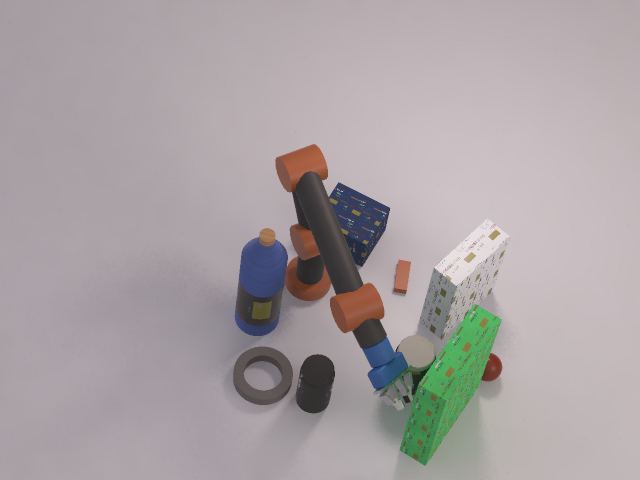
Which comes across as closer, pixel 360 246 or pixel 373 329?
pixel 373 329

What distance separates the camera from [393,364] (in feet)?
12.06

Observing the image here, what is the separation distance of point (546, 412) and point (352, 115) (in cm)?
77.8

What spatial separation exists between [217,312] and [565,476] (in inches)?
29.55

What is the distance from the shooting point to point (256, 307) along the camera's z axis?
12.540 feet

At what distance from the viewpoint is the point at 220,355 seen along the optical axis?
12.764 ft

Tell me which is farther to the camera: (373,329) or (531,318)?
(531,318)

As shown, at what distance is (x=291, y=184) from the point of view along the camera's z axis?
3.74 m

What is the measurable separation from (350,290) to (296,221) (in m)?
0.45

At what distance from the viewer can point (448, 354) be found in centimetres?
361.9

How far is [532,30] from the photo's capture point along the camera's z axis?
4376mm

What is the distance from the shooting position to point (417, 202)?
411.6 cm

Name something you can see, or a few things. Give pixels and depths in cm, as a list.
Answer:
- block [402, 276]: 400.3 cm
- jar [315, 383]: 373.6 cm

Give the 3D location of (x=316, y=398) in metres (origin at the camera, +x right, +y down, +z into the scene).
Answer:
(-0.007, 0.301, 3.782)

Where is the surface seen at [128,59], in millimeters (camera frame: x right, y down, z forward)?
(-407, -384, 4238)

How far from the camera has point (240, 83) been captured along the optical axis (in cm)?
423.2

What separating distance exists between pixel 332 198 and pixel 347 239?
0.09 m
